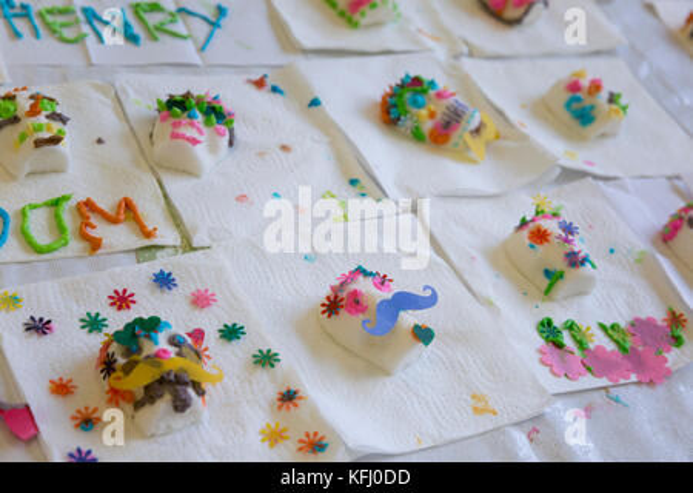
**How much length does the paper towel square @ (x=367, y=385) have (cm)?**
27.1 centimetres

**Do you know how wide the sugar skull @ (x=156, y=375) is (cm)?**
7.3 centimetres

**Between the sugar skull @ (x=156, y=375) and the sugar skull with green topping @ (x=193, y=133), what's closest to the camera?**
the sugar skull

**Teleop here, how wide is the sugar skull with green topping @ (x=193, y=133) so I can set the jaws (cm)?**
6.8 centimetres

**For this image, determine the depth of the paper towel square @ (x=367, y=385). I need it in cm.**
89.4 centimetres

